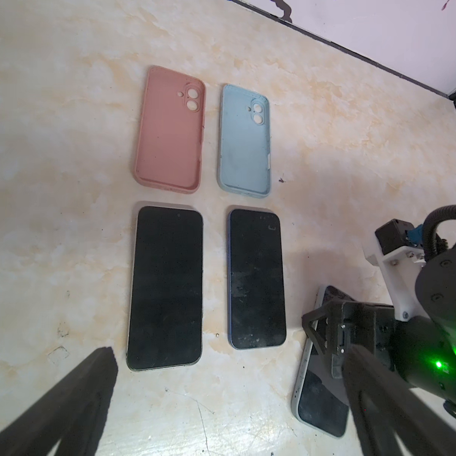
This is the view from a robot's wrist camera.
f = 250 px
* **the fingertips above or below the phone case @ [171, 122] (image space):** below
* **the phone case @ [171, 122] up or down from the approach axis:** up
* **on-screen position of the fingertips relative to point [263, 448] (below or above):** above
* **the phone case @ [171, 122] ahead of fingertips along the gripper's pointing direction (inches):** 10.5
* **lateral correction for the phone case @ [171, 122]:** left
